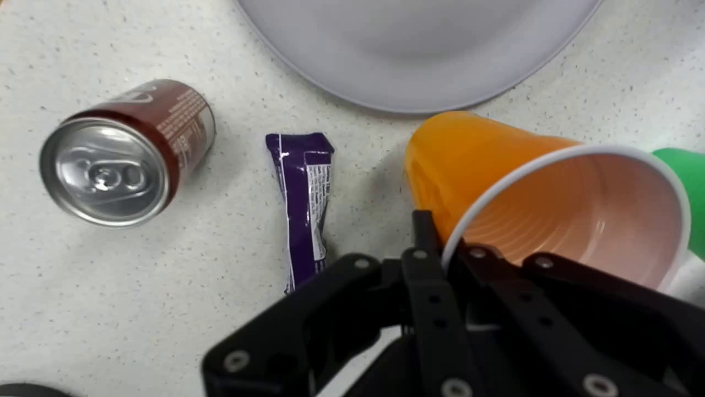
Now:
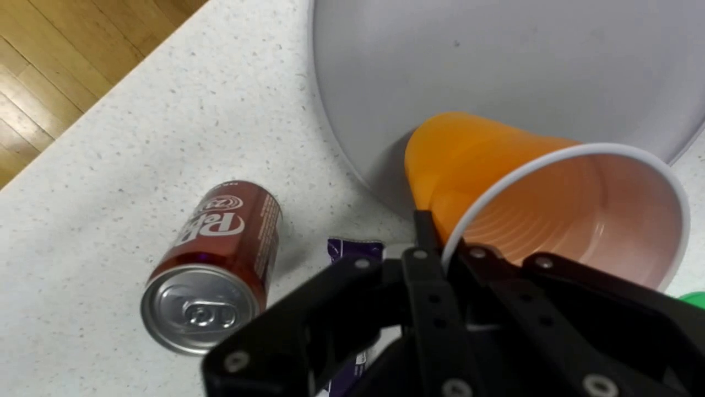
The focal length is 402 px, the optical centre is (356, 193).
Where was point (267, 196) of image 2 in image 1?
[191, 90]
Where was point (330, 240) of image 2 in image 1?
[268, 136]
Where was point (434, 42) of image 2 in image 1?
out of view
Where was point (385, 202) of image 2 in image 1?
[314, 83]
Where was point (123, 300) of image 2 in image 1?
[72, 230]
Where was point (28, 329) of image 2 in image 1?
out of view
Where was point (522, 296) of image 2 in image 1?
on the gripper
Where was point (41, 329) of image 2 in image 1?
out of view
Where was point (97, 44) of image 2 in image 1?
hidden
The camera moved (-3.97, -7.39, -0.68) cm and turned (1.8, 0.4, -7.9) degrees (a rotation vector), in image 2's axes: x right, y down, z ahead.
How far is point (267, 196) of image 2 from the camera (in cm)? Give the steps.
Match in image 1: (191, 90)
Lens distortion: small
Corrected for the turn = (191, 90) rotated by (-1.8, -0.4, 7.9) degrees = (204, 81)
Shift in y = 81 - 196 = -115 px
Pixels from centre = 81 - 193 = -112 px
Depth = (focal length * move down - pixels from centre * move ahead) / shift = (402 * (-7.39) - (-112) * (-0.68)) / (-115) = (-2970.78 - 76.16) / (-115) = -3046.94 / (-115) = 26.5 cm
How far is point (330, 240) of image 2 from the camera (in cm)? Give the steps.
Match in image 1: (268, 136)
Lens distortion: small
Corrected for the turn = (268, 136) rotated by (-1.8, -0.4, 7.9) degrees = (273, 137)
Shift in y = 137 - 240 = -103 px
Pixels from centre = 137 - 193 = -56 px
Depth = (focal length * move down - pixels from centre * move ahead) / shift = (402 * (-7.39) - (-56) * (-0.68)) / (-103) = (-2970.78 - 38.08) / (-103) = -3008.86 / (-103) = 29.2 cm
